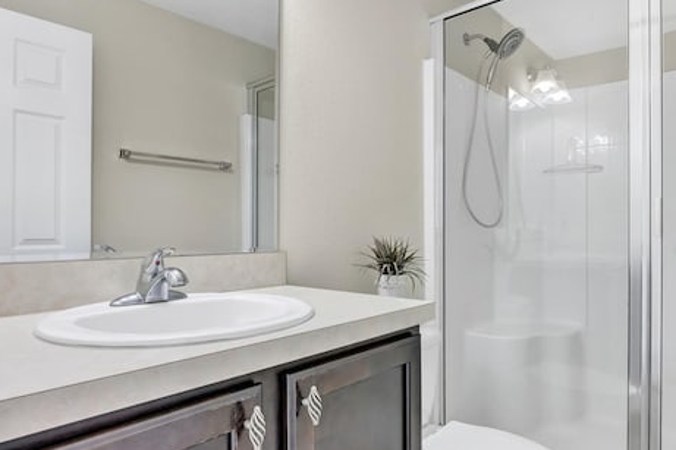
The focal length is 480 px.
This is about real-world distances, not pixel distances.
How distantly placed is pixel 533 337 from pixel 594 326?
0.27 meters

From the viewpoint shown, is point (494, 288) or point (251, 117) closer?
point (251, 117)

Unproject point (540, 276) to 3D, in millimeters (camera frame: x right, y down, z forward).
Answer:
(870, 220, 1988)

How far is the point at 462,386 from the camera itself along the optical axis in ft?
7.03

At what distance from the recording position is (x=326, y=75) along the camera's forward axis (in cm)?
166

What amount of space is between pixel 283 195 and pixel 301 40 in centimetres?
52

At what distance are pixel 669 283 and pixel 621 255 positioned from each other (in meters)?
0.18

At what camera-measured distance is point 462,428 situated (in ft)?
5.30

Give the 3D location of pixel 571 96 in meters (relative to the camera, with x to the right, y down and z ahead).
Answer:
(0.95, -0.52, 1.88)

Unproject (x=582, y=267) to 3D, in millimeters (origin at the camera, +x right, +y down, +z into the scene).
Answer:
(986, 170, 1851)

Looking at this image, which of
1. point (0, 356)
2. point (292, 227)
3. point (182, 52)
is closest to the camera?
point (0, 356)

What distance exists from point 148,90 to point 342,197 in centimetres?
72

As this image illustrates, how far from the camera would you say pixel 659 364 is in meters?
1.61

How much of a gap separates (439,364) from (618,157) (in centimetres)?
114

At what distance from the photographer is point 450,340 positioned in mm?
2154

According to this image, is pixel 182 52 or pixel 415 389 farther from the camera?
pixel 182 52

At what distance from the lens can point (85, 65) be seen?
111cm

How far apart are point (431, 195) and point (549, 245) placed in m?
0.55

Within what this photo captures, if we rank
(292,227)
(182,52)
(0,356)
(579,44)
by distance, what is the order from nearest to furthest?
(0,356) → (182,52) → (292,227) → (579,44)

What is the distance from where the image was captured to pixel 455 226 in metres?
2.17

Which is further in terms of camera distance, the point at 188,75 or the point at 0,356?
the point at 188,75

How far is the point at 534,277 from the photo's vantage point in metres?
2.01

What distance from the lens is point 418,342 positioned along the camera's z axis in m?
1.05
